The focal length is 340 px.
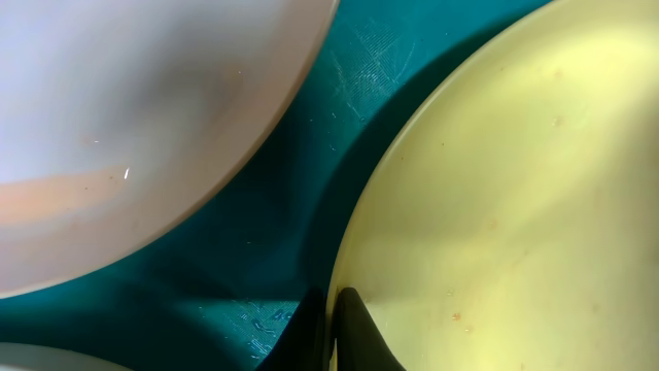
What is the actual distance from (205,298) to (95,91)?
63 mm

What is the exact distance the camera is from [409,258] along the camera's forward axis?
0.329 ft

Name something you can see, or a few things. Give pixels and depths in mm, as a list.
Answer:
- white plate (135, 113): 84 mm
- tray (463, 206): 100 mm
- yellow-green plate (494, 186): 100 mm

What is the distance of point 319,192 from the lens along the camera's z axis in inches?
3.78

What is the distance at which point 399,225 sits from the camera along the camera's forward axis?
99mm

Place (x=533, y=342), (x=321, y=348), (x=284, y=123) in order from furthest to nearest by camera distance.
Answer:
(x=533, y=342), (x=284, y=123), (x=321, y=348)

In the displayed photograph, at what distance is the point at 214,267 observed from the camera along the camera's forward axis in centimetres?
9.8

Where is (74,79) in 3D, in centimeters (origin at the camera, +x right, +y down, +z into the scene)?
(-6.2, -2.6, 8.0)

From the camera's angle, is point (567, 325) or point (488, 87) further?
point (567, 325)

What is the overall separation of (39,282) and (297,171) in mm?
65

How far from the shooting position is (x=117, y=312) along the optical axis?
0.10 m

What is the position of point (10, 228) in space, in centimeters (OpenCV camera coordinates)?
(-8.1, 1.1, 8.3)

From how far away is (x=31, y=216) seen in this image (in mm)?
84

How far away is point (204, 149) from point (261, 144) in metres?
0.01

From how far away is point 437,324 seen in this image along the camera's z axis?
10.5 cm

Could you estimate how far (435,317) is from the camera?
105 mm

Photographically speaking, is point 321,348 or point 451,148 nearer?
point 321,348
